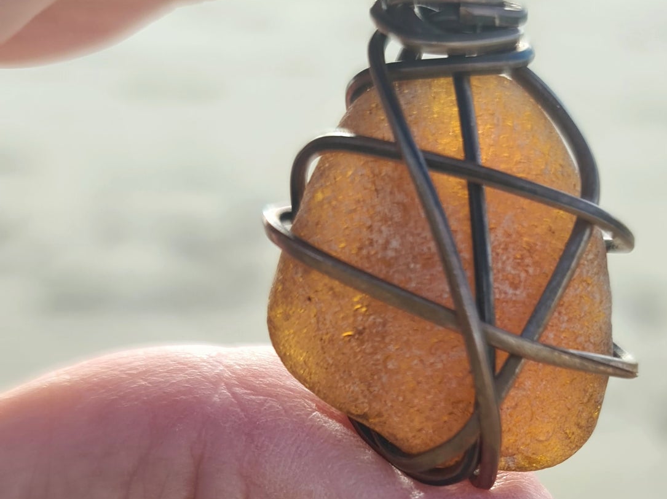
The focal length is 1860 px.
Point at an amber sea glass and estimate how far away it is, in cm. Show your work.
Location: (402, 253)
Opposite edges: (414, 83), (500, 466)
Apparent span = sqrt((500 - 414)^2 + (466 - 83)^2) = 393 px
Actual span ≈ 2.8 cm
Distance from the camera = focal length * actual span / apparent span = 1860 * 2.8 / 393 = 13.3 cm
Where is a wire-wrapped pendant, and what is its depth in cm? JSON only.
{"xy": [450, 232], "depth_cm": 12.4}
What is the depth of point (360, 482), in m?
0.14
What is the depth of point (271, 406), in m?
0.15
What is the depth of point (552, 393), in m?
0.13
